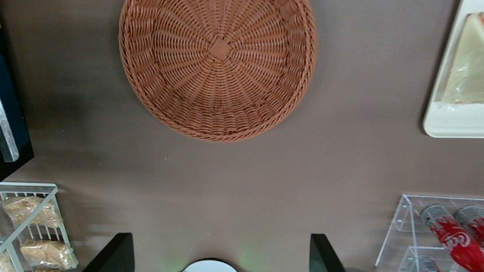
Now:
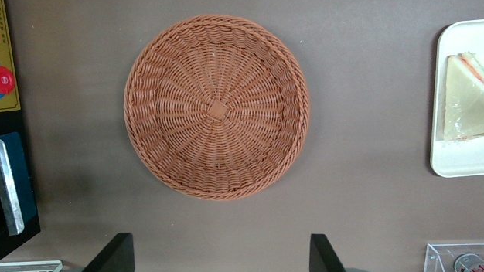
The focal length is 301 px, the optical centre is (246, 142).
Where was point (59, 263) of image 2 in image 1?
[54, 186]
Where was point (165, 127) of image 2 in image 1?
[162, 62]
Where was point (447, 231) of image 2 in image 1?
[423, 185]
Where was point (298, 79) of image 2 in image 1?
[308, 26]
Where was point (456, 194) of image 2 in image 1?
[440, 153]
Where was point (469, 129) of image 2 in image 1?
[469, 95]
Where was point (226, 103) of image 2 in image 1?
[229, 43]
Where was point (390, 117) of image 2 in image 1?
[394, 74]
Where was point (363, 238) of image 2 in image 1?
[346, 185]
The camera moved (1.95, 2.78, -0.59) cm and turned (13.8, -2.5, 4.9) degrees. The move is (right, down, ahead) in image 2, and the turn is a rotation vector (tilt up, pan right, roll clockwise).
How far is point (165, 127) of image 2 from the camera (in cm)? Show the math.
Match in image 1: (162, 62)
Lens distortion: small
Without the rotation = (162, 62) rotated by (-13.8, 2.5, -4.9) degrees = (175, 143)
Disparity in y = 143 - 127 = 16 px
Pixels from centre = 143 - 142 = 1 px
Depth = (focal length * move down - pixels from centre * move ahead) / disparity = (301 * 2.78 - 1 * (-0.59)) / 16 = (836.78 - (-0.59)) / 16 = 837.37 / 16 = 52.3 cm
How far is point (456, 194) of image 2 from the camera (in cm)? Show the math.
Match in image 1: (440, 153)
Lens distortion: small
Without the rotation = (440, 153) rotated by (-13.8, 2.5, -4.9) degrees = (469, 210)
Disparity in y = 210 - 194 = 16 px
Pixels from centre = 210 - 142 = 68 px
Depth = (focal length * move down - pixels from centre * move ahead) / disparity = (301 * 2.78 - 68 * (-0.59)) / 16 = (836.78 - (-40.12)) / 16 = 876.9 / 16 = 54.8 cm
